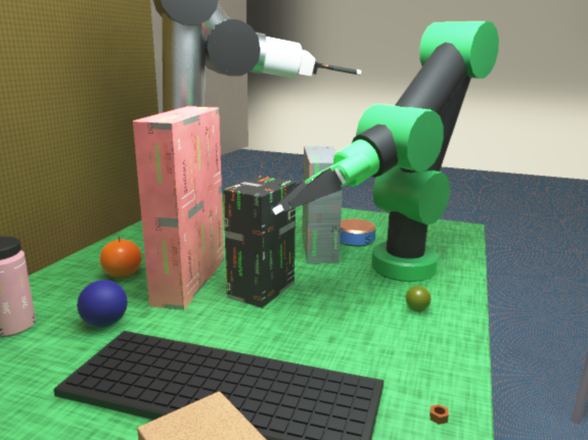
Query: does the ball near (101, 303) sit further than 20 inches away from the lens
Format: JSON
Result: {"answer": true}
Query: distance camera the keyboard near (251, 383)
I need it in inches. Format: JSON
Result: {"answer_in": 22.6}
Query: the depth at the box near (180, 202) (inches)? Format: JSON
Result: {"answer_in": 28.5}
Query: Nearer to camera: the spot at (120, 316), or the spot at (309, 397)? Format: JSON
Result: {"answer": "spot at (309, 397)"}
